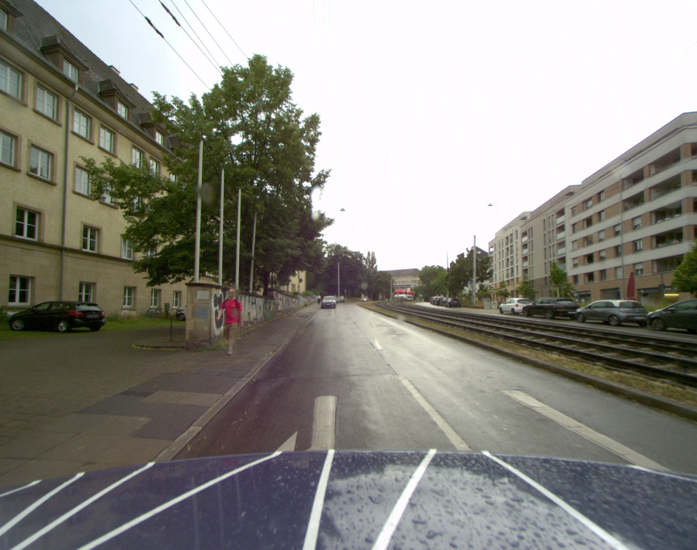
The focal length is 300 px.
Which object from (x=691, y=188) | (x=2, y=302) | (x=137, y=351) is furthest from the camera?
(x=691, y=188)

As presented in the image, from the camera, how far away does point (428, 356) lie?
8.22m

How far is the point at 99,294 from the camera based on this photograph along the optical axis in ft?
66.6

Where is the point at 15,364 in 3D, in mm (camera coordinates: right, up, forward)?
(-8273, -2215, 6840)

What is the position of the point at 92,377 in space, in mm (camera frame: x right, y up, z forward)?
(-5221, -2090, 5661)

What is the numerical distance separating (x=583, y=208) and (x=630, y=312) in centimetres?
4270

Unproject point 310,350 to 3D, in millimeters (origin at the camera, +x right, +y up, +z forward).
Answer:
(-1206, -2384, 9208)

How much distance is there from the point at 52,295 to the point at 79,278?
1996 mm

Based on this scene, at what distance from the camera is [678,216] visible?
34.9 meters

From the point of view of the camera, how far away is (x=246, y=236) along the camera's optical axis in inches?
718

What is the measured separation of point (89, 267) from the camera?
19677 mm

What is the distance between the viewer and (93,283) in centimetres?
1995

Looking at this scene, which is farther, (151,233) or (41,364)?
(151,233)

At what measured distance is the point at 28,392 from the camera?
473 centimetres

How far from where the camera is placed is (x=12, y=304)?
15.5m

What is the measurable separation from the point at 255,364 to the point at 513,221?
90.4 m

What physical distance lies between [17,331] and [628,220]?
6007 centimetres

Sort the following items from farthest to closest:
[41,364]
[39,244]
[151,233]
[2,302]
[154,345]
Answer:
[39,244] > [2,302] > [151,233] > [154,345] > [41,364]

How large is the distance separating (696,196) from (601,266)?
47.1 ft

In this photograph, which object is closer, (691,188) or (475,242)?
(691,188)

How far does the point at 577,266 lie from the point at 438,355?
5698cm

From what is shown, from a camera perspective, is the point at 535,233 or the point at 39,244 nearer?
the point at 39,244

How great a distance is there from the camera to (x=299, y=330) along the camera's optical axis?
46.0ft
